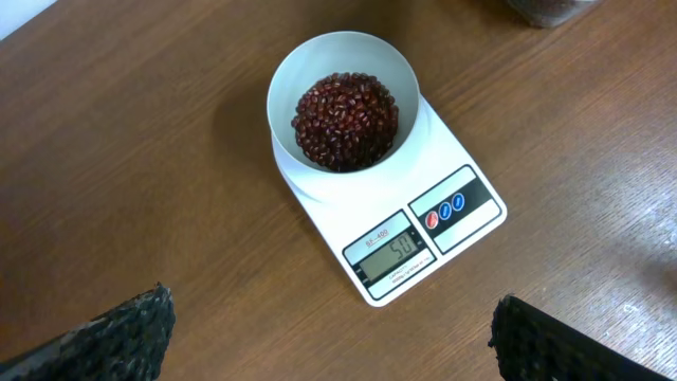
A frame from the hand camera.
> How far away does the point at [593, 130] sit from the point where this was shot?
33.0 centimeters
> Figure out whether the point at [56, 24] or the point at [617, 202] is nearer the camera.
The point at [617, 202]
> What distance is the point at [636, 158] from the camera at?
32.2 centimeters
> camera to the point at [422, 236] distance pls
31.0 centimeters
